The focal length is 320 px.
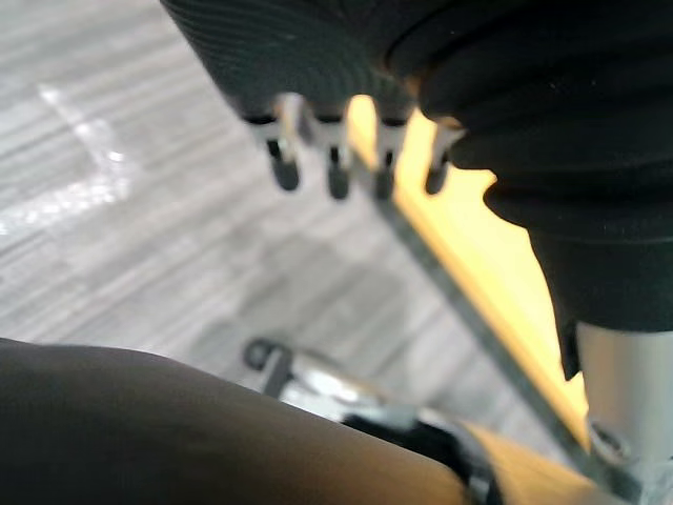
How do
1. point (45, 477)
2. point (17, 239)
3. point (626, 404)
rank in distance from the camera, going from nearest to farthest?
point (45, 477) → point (626, 404) → point (17, 239)

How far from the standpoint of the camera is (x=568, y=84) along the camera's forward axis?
4.7cm

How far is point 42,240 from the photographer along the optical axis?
0.48m

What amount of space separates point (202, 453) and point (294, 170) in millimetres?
112

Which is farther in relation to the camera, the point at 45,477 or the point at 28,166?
the point at 28,166

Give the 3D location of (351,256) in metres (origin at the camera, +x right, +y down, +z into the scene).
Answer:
(0.010, -0.010, 0.587)

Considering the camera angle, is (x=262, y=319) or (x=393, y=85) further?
(x=262, y=319)

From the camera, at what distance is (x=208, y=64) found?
0.08 metres

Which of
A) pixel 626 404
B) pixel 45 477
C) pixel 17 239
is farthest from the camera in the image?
pixel 17 239

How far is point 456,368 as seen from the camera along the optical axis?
1.886 feet

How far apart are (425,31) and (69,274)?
2.004ft

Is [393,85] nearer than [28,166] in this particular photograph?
Yes

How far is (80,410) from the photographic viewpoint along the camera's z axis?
3.60 inches

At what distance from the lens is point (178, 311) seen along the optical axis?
0.50 metres

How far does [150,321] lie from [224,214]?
206 mm

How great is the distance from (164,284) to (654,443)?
563 millimetres

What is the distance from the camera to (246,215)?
563mm

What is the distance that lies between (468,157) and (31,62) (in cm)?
82.1

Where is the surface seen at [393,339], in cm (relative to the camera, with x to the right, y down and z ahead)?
(8.4, 13.8, 56.4)

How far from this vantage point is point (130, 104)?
1.867 feet

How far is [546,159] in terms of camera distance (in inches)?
2.06

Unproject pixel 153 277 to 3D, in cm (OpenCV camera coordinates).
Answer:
(-30.8, 2.5, 50.7)

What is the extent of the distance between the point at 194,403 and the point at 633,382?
0.450 ft
